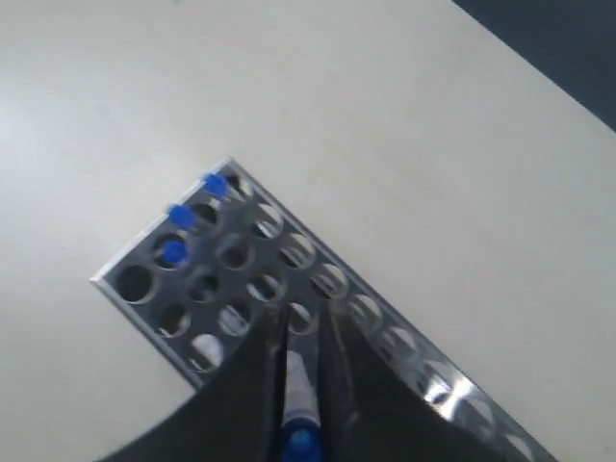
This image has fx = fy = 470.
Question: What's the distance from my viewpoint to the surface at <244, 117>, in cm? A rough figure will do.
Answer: 40

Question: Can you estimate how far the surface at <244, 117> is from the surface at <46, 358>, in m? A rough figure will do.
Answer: 0.23

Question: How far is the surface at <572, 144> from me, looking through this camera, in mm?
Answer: 425

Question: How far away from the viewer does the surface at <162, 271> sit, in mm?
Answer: 268

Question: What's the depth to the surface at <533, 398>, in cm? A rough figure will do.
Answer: 35

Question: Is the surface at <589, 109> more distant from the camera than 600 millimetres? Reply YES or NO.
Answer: NO

